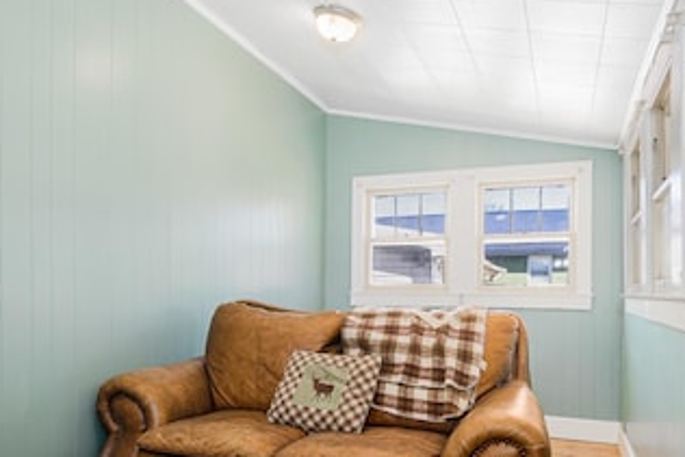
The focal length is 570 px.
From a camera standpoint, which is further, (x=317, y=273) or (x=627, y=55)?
(x=317, y=273)

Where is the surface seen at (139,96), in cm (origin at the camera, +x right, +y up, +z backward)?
(-101, 65, -297)

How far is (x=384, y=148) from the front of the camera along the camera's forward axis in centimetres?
483

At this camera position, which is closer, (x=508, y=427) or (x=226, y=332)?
(x=508, y=427)

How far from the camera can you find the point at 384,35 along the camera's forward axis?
123 inches

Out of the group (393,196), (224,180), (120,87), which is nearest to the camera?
(120,87)

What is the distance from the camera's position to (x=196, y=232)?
11.0 ft

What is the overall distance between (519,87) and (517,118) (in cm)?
65

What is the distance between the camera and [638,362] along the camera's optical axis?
311 cm

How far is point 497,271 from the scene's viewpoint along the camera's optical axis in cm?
443

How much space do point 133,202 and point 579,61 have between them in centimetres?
231

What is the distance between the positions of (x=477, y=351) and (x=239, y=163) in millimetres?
2096

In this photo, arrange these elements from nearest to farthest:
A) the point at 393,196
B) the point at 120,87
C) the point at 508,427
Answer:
the point at 508,427 < the point at 120,87 < the point at 393,196

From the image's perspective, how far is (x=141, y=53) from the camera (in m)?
3.00

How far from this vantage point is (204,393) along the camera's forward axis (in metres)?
2.75

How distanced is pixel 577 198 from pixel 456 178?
93 centimetres

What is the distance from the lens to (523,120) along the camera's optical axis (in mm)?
4017

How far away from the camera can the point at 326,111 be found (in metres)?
5.01

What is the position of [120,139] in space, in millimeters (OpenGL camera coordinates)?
(-1058, 416, -2833)

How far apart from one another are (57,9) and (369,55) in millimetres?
1676

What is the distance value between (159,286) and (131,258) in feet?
0.82

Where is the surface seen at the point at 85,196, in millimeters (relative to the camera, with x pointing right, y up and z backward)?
(-1138, 135, -2624)

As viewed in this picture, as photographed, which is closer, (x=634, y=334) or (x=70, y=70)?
(x=70, y=70)
